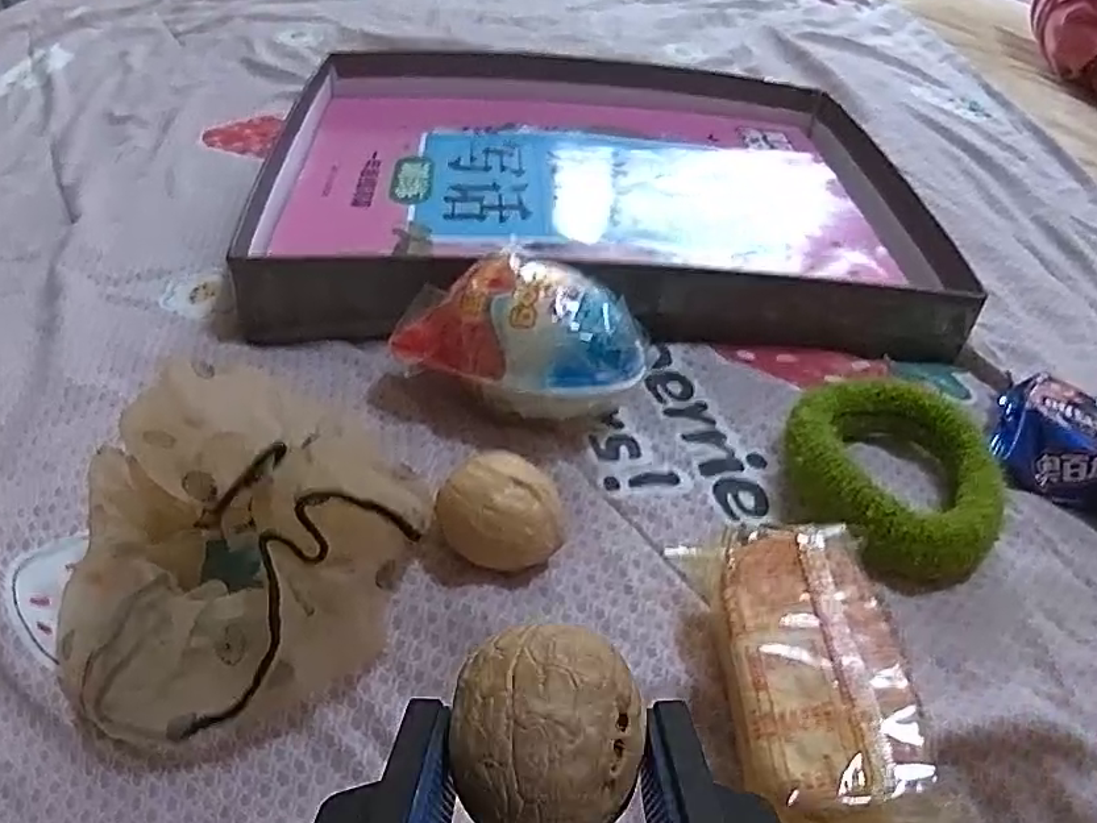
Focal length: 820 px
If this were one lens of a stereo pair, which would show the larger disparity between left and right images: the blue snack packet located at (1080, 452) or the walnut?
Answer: the walnut
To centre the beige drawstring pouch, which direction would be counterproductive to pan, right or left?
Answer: right
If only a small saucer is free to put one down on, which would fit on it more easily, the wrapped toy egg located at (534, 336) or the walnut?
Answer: the walnut
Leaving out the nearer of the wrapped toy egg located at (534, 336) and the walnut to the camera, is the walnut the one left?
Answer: no
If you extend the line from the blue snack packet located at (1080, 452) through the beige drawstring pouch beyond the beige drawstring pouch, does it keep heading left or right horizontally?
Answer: left
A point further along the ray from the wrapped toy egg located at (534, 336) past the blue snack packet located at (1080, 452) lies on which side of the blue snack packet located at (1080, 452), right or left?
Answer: right
